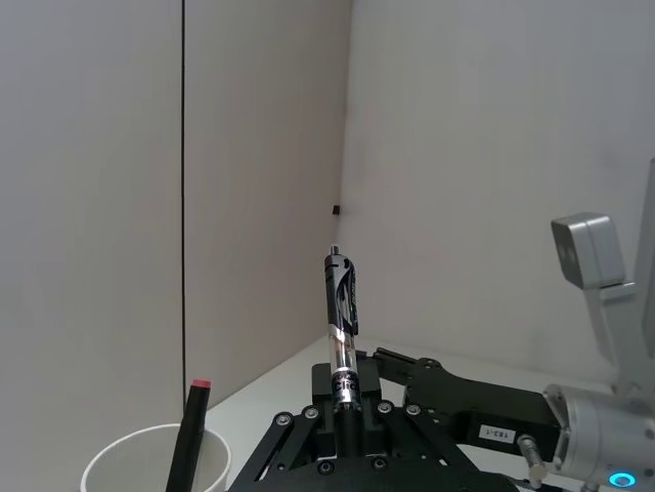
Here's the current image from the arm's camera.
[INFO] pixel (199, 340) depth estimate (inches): 19
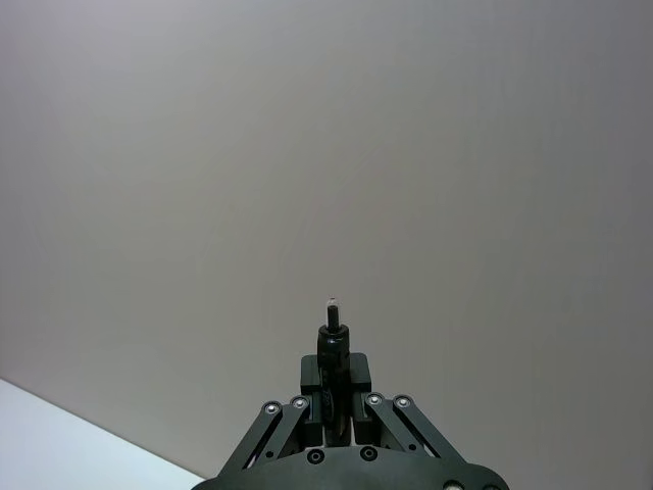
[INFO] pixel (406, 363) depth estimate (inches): 13
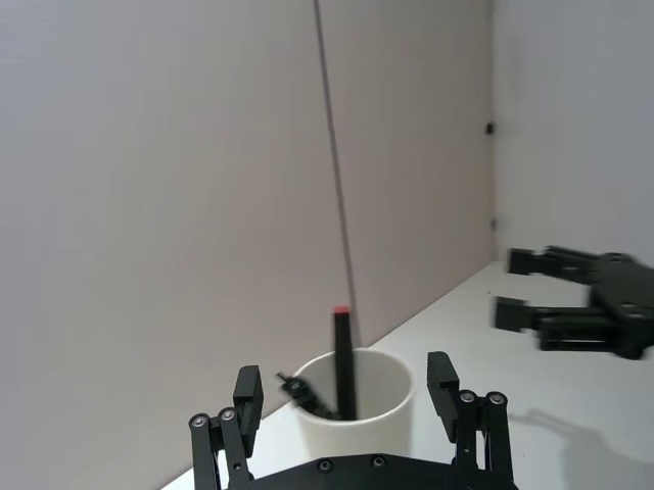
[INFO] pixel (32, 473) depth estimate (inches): 11
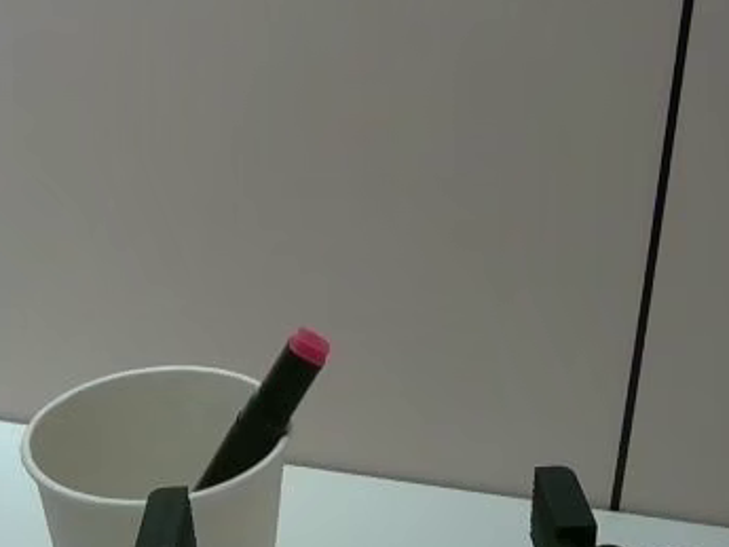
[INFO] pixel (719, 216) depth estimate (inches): 14
